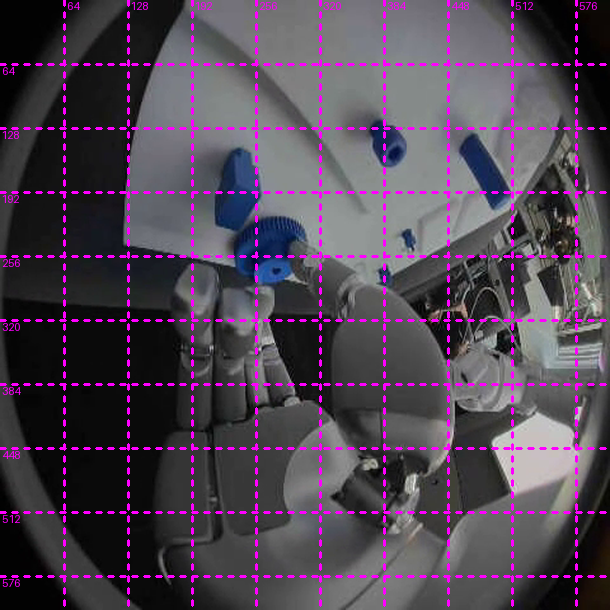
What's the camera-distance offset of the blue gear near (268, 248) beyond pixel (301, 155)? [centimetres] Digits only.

3.9

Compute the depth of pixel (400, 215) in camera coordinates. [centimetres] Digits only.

14.0

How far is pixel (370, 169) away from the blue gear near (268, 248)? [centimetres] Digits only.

7.6

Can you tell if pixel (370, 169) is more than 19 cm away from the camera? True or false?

false

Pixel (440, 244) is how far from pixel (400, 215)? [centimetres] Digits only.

17.6

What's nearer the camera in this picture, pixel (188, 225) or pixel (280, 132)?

pixel (280, 132)

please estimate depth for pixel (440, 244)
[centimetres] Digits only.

23.3

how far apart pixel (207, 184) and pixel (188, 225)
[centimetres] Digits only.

3.0

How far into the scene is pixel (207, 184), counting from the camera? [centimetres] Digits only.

7.4

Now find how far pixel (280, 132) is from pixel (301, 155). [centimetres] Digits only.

1.7

